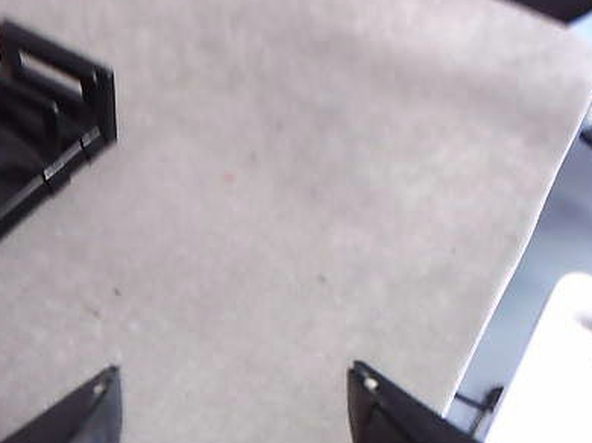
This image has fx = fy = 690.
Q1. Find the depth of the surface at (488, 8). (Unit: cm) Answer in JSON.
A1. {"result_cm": 87.9}

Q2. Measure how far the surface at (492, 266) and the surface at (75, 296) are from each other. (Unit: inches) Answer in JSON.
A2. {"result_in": 13.6}

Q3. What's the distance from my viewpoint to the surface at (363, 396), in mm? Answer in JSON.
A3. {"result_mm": 118}

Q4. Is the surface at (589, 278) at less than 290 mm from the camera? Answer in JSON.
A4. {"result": false}

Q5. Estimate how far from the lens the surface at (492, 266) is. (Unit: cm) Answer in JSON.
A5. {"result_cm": 60.2}

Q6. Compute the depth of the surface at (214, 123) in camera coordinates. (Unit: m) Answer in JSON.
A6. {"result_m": 0.667}

